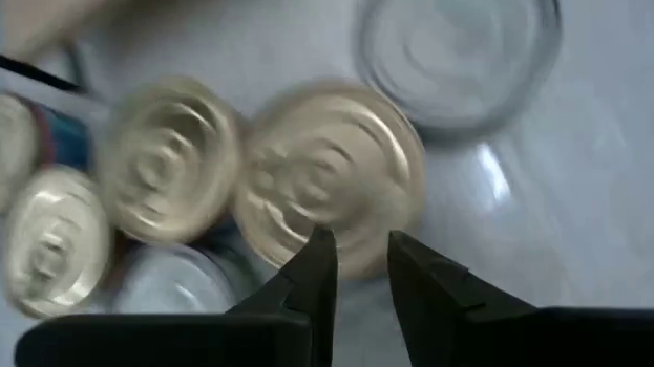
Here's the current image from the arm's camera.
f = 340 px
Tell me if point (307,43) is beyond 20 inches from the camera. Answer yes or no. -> no
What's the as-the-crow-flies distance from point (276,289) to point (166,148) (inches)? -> 5.2 inches
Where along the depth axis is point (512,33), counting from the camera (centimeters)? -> 16.8 centimeters
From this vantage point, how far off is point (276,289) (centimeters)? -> 6.5 centimeters
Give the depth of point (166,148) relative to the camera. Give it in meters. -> 0.170 meters
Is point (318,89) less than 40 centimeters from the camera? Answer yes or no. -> yes
